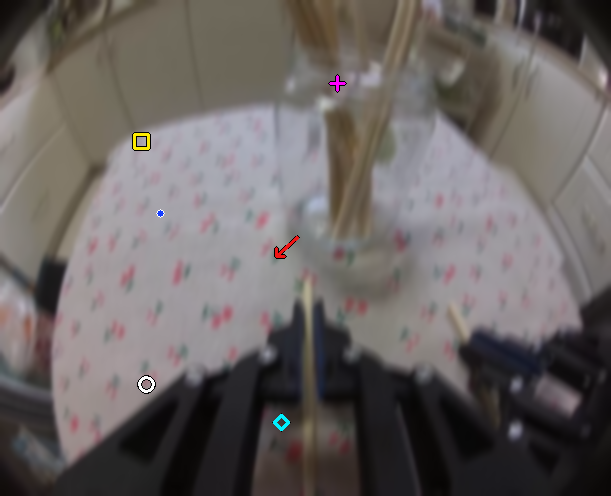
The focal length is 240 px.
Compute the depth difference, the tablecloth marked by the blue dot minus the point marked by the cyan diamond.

7.5 cm

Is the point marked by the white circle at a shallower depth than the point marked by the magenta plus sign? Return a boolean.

false

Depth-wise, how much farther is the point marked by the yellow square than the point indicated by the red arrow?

8.4 cm

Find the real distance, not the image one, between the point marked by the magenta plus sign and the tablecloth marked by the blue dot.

17.2 cm

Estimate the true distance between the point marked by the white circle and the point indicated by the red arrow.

12.1 cm

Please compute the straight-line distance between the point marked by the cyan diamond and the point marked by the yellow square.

34.6 cm

